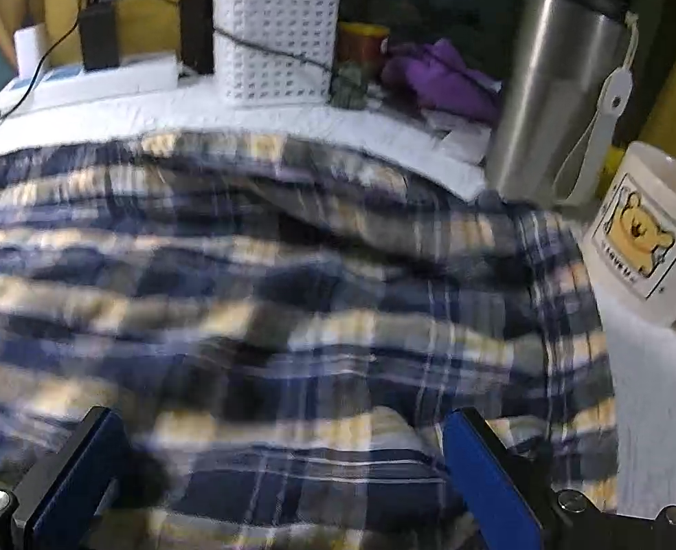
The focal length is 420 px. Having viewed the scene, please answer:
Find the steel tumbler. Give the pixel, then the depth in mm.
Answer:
(562,94), 219 mm

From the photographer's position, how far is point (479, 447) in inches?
3.63

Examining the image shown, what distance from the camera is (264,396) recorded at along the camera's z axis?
0.410 ft

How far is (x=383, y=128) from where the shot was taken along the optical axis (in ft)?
1.10

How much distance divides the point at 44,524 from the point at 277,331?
0.10 meters

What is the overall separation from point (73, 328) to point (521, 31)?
0.952 feet

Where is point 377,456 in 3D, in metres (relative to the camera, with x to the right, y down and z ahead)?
(0.012, 0.050, 0.111)

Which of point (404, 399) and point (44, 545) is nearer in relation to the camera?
point (44, 545)

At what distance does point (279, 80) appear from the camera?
326mm

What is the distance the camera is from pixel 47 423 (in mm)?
103

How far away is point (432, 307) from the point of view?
0.504ft

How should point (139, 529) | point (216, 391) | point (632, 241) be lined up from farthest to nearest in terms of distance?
1. point (632, 241)
2. point (216, 391)
3. point (139, 529)

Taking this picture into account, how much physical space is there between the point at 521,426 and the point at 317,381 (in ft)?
0.23

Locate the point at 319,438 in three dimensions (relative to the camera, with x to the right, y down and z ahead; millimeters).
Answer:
(-4, 46, 115)

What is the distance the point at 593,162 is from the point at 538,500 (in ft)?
0.75

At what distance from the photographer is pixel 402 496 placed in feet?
0.34

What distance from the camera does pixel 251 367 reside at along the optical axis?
0.13 metres
